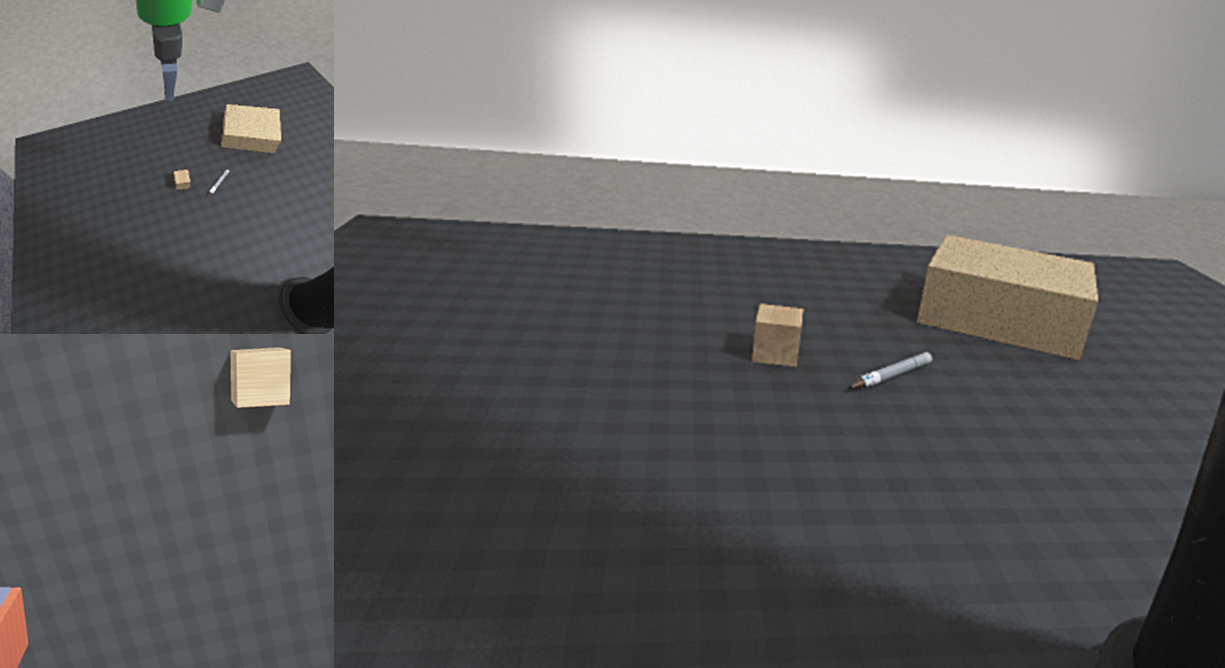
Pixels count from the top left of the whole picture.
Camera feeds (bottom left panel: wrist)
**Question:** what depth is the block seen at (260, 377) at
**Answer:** approx. 32.4 cm

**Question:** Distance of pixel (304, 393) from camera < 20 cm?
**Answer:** no

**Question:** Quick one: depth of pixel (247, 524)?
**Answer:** approx. 38.9 cm

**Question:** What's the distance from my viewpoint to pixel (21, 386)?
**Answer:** approx. 35.8 cm

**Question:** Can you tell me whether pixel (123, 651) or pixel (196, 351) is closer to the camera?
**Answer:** pixel (196, 351)

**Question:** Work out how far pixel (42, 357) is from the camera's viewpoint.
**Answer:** approx. 35.2 cm

